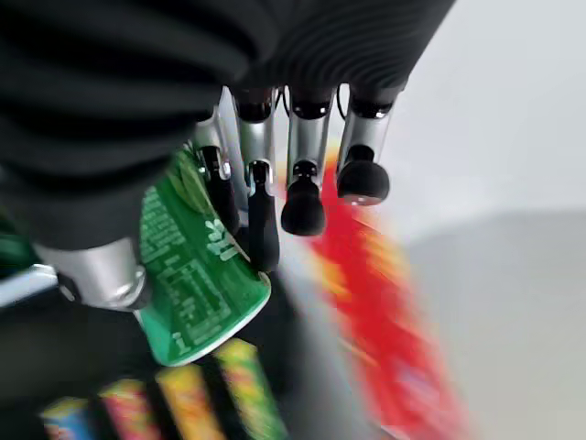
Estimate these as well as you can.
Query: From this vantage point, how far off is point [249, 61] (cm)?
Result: It's about 6.2 cm away.
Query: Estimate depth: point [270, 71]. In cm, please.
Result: I'd say 7.6 cm.
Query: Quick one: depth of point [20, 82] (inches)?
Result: 1.7 in from the camera.
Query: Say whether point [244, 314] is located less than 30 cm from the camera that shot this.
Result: yes
